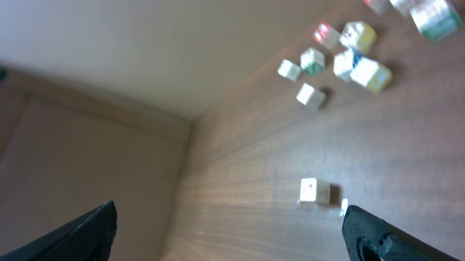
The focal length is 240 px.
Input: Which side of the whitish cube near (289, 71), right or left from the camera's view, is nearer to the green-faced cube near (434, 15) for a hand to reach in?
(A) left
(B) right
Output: B
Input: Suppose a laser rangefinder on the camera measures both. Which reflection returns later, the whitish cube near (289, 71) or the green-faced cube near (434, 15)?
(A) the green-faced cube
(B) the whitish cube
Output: B
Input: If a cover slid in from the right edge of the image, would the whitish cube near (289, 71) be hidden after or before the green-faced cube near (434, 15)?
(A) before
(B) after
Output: B
